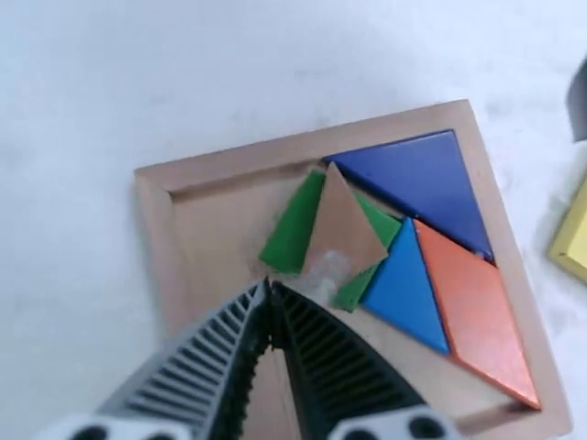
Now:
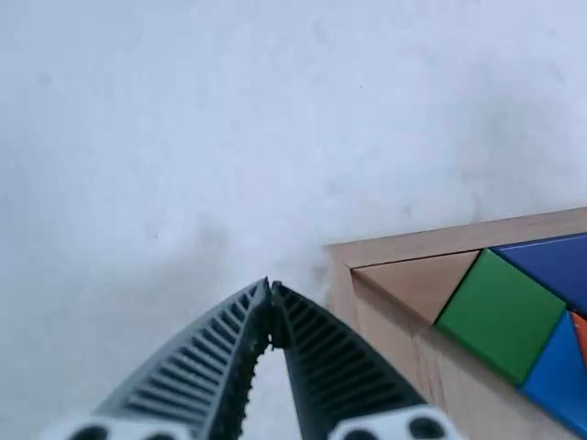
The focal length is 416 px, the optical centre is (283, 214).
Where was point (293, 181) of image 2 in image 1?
[97, 98]
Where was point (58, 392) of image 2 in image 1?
out of view
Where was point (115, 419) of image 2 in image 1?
on the gripper
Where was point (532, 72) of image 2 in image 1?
out of view
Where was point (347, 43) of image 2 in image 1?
out of view
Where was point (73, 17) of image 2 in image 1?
out of view
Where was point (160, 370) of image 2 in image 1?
on the gripper
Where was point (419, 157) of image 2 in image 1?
[247, 59]
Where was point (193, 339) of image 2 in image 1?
on the gripper
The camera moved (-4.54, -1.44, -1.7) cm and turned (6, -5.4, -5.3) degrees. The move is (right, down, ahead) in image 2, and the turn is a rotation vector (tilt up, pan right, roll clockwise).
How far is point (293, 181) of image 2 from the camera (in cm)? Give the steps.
In image 1: (97, 98)
Lens distortion: small
With the camera's turn undone = (97, 98) rotated by (-6, 5.4, 5.3) degrees = (155, 133)
Disparity in x = 155 - 293 = -138 px
Pixels from centre = 155 - 283 = -128 px
Depth = (focal length × move right - pixels from centre × move ahead) / disparity = (416 × (-4.54) - (-128) × (-1.7)) / (-138) = (-1888.64 - 217.6) / (-138) = -2106.24 / (-138) = 15.3 cm
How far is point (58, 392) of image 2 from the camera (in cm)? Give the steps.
In image 1: out of view, so can't triangulate
Depth ≈ 13.9 cm
